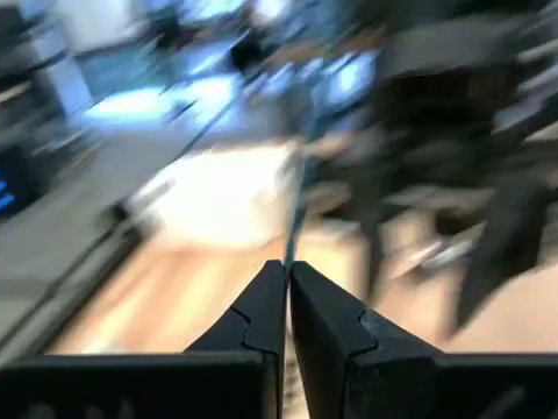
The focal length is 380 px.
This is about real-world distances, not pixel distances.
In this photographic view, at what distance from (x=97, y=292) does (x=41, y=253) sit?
222.3cm

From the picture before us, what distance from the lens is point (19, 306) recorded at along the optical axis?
1.84 m

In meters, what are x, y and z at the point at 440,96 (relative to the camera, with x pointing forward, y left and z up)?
(0.196, -0.081, 0.057)

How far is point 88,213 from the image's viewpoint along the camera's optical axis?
2633mm

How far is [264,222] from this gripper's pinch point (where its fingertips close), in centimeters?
37.5

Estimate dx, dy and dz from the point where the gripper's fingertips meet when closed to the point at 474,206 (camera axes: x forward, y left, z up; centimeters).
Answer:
(9.6, -10.1, 2.2)

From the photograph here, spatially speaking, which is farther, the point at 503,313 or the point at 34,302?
the point at 34,302

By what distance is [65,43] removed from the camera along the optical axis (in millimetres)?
3715

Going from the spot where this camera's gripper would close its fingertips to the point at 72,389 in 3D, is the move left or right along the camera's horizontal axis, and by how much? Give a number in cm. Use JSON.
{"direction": "left", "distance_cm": 2.2}

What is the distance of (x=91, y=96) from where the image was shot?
399.9 centimetres

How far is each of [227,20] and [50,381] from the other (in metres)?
4.13

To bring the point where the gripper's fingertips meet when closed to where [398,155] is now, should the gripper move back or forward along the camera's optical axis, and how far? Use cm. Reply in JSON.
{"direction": "forward", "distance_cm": 10.6}

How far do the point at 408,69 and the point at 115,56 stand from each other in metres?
4.34

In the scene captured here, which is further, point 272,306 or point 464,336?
point 464,336

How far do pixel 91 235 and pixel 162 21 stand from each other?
8.063ft

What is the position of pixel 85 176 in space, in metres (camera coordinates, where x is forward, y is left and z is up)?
(3.325, 1.777, 0.303)

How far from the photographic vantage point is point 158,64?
12.722 feet

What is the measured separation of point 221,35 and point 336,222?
3.96 metres

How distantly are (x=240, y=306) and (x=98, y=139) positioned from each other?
15.140ft

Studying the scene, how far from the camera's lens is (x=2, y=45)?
10.533 ft

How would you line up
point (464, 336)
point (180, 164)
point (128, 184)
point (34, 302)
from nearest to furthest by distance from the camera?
point (464, 336), point (180, 164), point (34, 302), point (128, 184)

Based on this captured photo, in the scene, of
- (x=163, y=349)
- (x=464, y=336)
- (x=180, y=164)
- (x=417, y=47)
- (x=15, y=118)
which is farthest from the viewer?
(x=15, y=118)

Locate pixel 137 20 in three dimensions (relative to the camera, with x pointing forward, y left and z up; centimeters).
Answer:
(368.8, 142.5, 189.9)

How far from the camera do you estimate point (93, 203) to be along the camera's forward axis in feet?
9.13

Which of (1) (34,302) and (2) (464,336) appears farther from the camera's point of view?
(1) (34,302)

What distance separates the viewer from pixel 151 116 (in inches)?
167.13

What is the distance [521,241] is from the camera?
0.579ft
